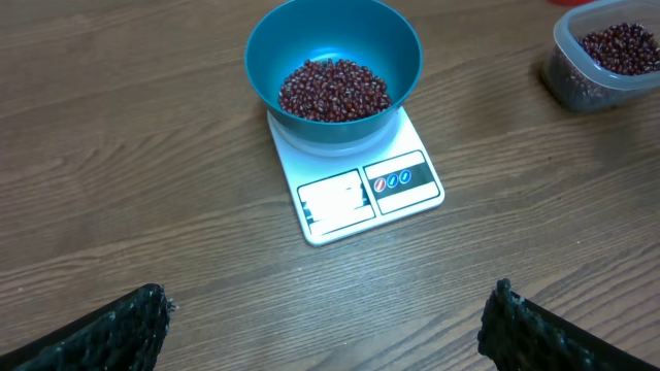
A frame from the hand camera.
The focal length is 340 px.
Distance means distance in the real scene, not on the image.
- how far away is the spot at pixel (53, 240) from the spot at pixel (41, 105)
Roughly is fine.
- 191 mm.
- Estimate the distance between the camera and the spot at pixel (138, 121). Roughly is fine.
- 406 mm.
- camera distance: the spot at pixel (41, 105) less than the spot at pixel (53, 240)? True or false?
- False.
